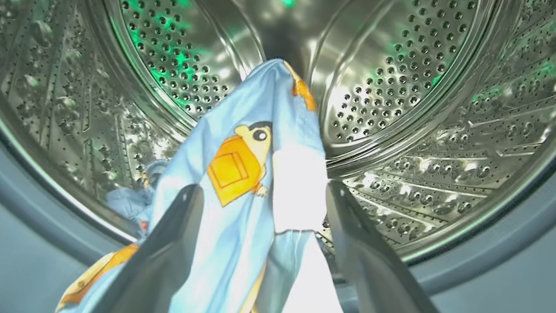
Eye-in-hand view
**Depth reading at pixel column 86, row 230? Answer in a sentence.**
From the look of it, pixel column 86, row 230 is 178 millimeters from the camera.

**Find the depth of pixel column 20, row 281. Answer in a sentence.**
The camera is separated from pixel column 20, row 281 by 139 millimeters.

**Let me know the depth of pixel column 89, row 251. Tell me briefly.**
Pixel column 89, row 251 is at a depth of 173 millimeters.

**Checking: how far is pixel column 83, row 232 from my camera right now? Tell me briefly.**
Pixel column 83, row 232 sits 176 millimeters from the camera.

